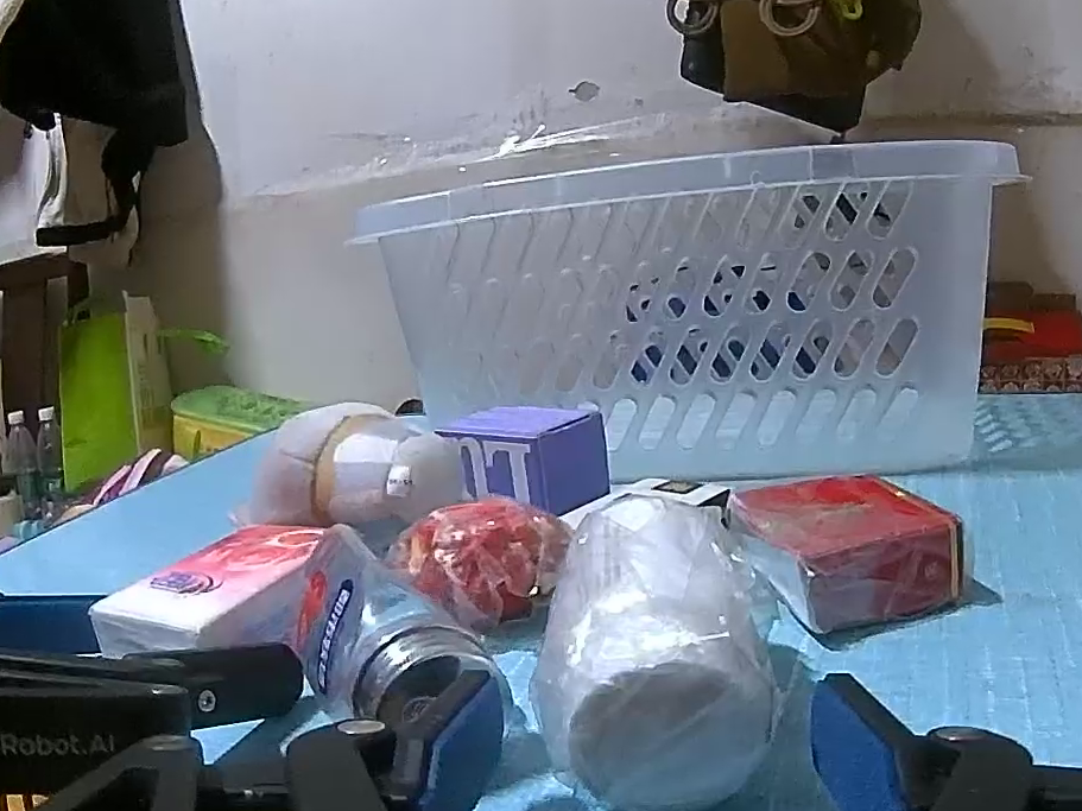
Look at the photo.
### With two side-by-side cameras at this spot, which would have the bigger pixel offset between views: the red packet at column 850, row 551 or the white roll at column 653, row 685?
the white roll

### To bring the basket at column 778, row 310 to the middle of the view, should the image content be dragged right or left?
left

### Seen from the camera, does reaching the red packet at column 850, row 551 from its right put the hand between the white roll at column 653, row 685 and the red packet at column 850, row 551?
no

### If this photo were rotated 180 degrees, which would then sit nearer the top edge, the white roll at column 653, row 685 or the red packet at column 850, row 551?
the white roll

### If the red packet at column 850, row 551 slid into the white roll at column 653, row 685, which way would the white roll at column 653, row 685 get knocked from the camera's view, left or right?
left

